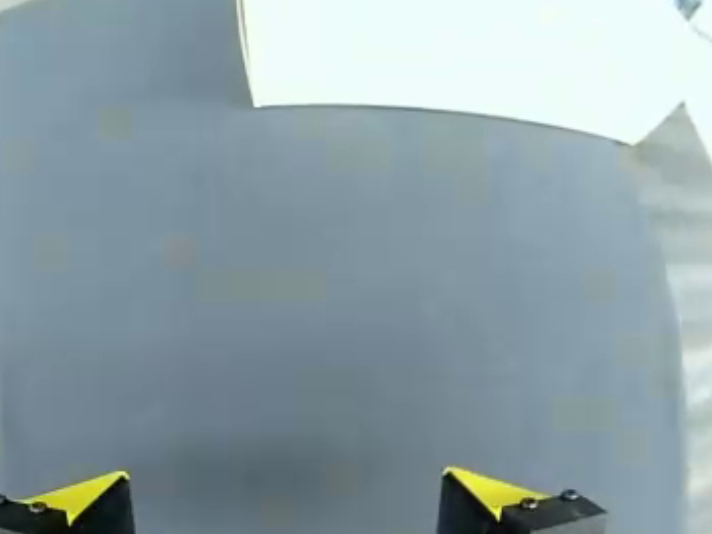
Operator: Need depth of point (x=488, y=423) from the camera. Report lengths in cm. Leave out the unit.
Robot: 24.8
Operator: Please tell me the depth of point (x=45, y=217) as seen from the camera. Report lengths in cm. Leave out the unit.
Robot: 25.8
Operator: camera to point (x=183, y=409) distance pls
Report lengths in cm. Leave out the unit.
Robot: 22.6
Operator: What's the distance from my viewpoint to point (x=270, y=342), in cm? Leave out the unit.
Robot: 24.9
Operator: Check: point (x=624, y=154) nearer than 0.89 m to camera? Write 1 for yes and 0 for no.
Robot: 1
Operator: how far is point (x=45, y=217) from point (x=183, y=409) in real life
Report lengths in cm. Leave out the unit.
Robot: 18.4
